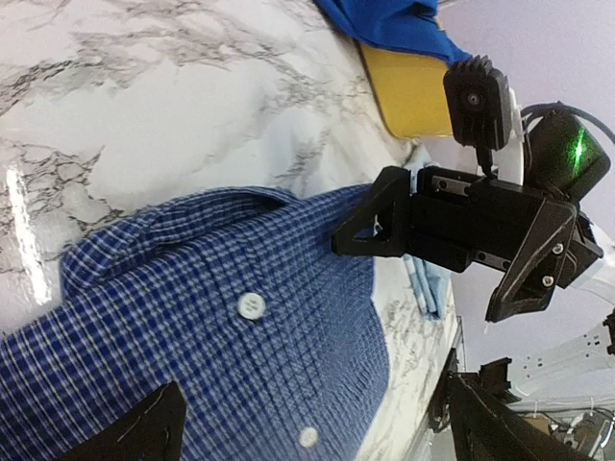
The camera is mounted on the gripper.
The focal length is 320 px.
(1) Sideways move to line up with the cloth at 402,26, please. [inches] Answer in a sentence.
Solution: The left/right gap between the gripper fingers and the cloth at 402,26 measures 4.2 inches to the right.
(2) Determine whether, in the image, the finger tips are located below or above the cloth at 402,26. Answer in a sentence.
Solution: The finger tips appear below the cloth at 402,26 in the image.
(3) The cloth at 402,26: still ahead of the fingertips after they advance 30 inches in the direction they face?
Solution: No
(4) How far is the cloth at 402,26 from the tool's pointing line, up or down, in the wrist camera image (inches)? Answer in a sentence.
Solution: Relative to where the jaws point in the wrist view, the cloth at 402,26 is 7.3 inches up.
